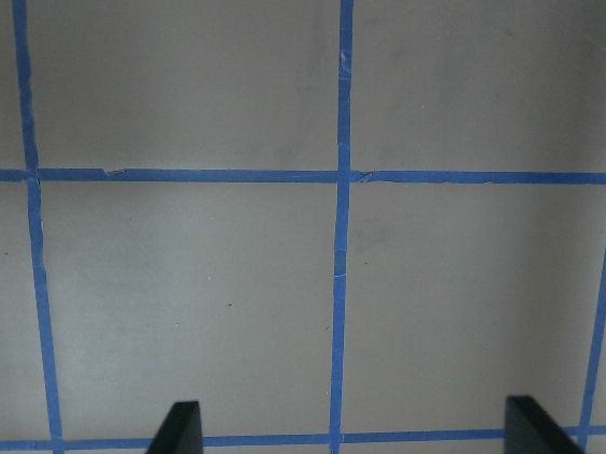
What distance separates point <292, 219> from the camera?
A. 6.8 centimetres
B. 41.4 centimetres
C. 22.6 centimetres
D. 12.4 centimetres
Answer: B.
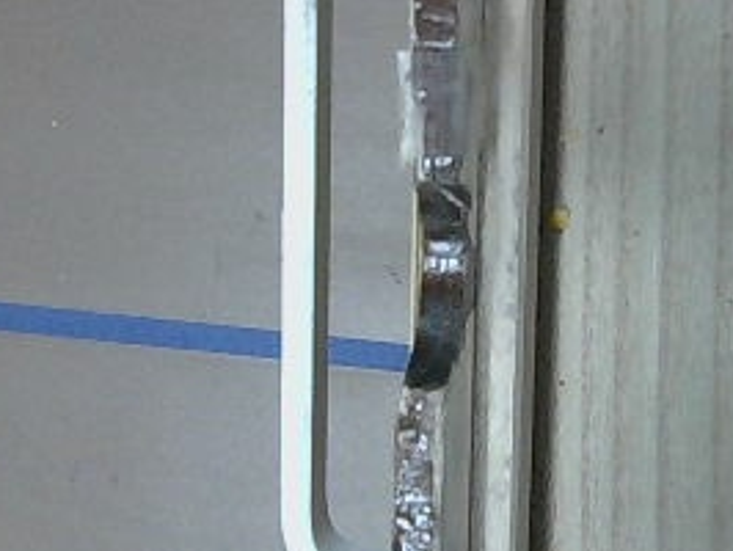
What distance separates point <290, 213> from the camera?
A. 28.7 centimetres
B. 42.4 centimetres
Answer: A.
